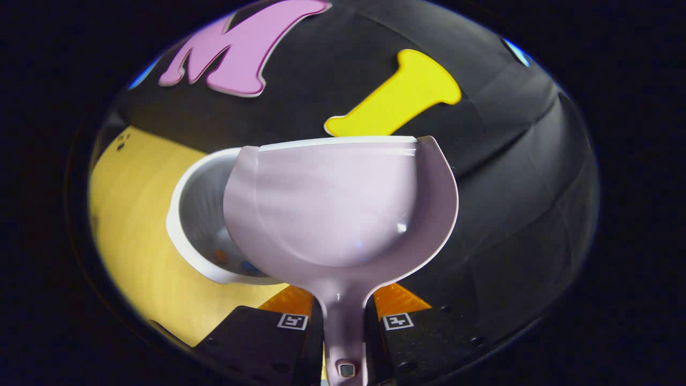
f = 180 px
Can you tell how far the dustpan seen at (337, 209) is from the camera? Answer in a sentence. The camera sees the dustpan seen at (337, 209) at a depth of 16 cm.
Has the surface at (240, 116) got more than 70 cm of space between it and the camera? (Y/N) N
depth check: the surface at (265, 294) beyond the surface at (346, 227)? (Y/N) Y
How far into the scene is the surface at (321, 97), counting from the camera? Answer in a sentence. The range from the camera to the surface at (321, 97) is 27 cm.
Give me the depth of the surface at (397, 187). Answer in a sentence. The surface at (397, 187) appears at a camera distance of 16 cm.
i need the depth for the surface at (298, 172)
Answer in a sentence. The surface at (298, 172) has a depth from the camera of 17 cm.
